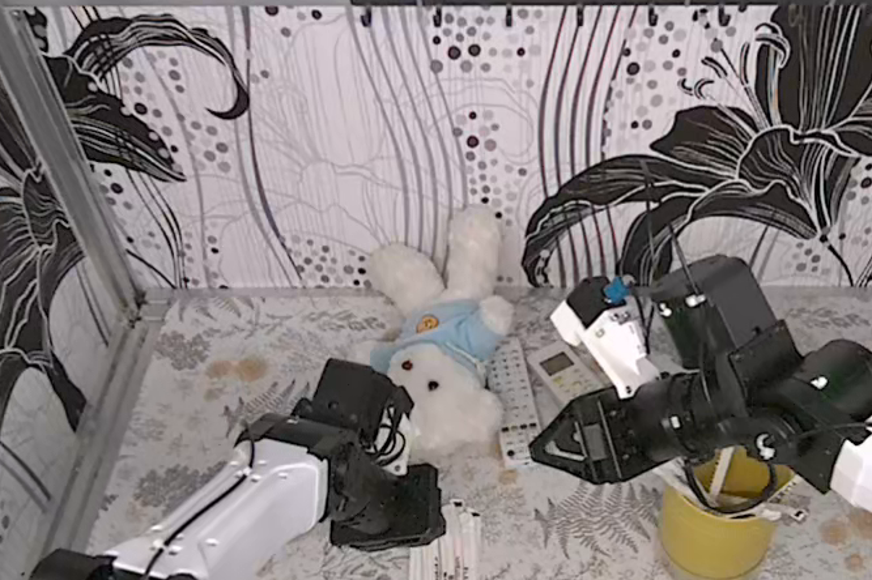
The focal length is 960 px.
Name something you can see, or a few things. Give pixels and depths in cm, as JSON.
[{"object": "white remote control", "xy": [509, 374], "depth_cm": 113.1}]
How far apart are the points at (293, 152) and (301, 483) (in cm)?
59.1
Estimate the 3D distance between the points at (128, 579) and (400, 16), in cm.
69.1
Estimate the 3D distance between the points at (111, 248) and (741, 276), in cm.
89.0
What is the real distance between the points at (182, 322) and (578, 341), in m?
0.70
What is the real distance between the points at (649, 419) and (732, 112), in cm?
54.9
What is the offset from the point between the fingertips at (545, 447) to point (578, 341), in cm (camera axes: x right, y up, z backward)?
2.3, 8.3, 6.0
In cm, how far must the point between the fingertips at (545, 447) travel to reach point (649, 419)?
12.4
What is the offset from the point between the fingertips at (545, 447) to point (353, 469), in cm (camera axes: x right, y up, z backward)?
-14.5, -1.3, 5.0
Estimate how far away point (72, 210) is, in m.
1.14
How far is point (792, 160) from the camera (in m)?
1.14
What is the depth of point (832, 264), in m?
1.25
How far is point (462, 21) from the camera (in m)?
0.99
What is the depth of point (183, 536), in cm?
53.9
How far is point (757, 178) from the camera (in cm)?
114.9
